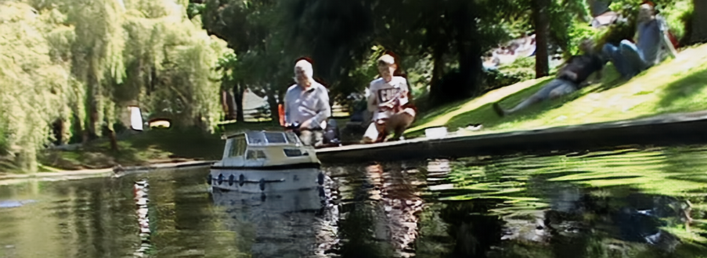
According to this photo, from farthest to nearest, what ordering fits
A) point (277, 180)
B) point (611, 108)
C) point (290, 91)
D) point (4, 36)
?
point (4, 36), point (611, 108), point (290, 91), point (277, 180)

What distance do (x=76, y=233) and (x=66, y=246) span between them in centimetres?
51

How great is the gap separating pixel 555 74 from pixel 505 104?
10.1ft

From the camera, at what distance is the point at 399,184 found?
4.91 m

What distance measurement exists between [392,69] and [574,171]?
357cm

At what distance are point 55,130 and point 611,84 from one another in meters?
11.6

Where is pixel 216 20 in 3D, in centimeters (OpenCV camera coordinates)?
(-508, -404, 3141)

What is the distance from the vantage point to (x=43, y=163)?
18.7 m

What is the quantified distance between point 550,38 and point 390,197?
1890 cm

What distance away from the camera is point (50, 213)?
5.00m

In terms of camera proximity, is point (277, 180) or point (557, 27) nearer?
point (277, 180)

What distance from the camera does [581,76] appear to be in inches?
469

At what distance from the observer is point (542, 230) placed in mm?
2838

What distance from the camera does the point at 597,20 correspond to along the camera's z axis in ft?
74.1

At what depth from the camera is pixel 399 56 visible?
18.7 meters

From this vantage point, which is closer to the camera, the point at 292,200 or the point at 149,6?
the point at 292,200

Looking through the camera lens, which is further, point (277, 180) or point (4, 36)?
point (4, 36)

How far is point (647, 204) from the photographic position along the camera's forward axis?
11.0 ft

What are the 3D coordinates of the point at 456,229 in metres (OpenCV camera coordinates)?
(0.36, 0.35, 2.98)

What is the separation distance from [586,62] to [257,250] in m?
10.0

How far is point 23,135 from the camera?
14.9 meters

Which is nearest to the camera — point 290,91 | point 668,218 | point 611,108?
point 668,218

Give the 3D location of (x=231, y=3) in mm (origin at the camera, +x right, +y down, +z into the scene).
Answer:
(-4482, -4584, 31031)
